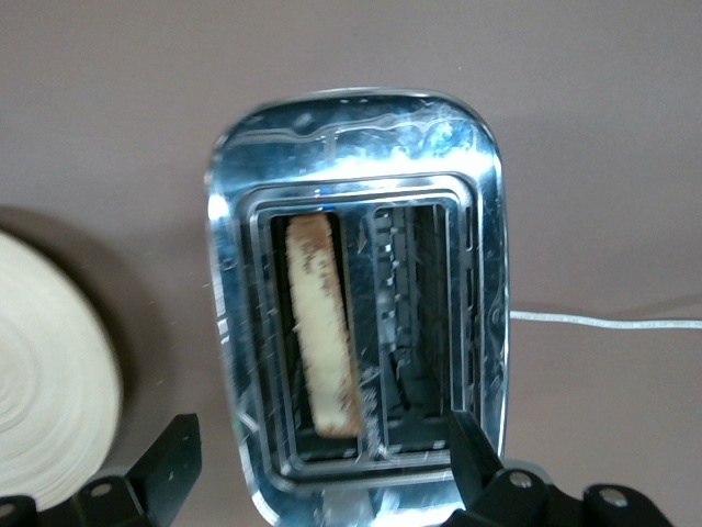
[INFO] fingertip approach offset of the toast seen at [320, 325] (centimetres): 3.3
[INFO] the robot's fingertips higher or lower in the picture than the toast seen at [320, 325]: lower
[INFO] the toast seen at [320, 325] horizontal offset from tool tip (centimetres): 0.4 to the left
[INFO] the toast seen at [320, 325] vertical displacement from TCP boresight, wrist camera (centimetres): 2.9 up
